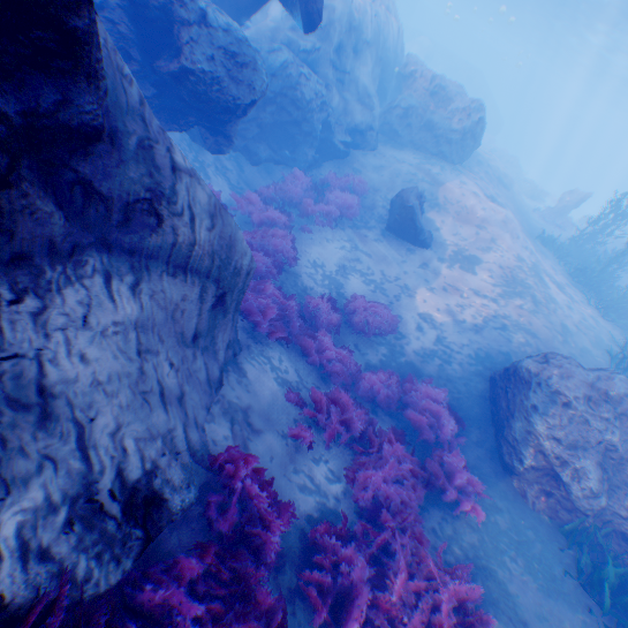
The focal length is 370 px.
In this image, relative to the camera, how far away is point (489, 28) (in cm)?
5716

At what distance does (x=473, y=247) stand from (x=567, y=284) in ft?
18.7

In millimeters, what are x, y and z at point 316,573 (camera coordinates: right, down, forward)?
(31, 2919, 4252)

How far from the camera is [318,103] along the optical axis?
13321 mm

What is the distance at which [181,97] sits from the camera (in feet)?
27.4

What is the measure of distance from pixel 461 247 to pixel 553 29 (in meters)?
42.4

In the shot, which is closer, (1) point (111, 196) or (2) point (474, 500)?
(1) point (111, 196)

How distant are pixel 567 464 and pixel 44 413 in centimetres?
840

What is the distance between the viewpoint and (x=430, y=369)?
384 inches

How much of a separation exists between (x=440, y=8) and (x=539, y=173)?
36.5 m

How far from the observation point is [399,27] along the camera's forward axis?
1958 centimetres

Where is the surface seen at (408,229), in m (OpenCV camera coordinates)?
(3.27, -2.91, 12.60)

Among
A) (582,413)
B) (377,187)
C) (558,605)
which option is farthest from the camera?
(377,187)

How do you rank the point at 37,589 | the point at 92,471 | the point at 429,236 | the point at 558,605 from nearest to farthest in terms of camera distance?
the point at 37,589, the point at 92,471, the point at 558,605, the point at 429,236

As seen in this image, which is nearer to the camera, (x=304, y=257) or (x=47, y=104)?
(x=47, y=104)

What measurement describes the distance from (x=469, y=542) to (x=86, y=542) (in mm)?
5808

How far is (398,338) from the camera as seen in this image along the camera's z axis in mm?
10325

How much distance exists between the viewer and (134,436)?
11.4 ft

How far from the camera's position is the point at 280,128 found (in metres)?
13.7

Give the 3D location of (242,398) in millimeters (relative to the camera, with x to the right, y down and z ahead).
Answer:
(-1111, 1308, 5819)

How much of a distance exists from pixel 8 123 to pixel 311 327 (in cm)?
728

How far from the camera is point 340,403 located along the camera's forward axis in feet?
23.0
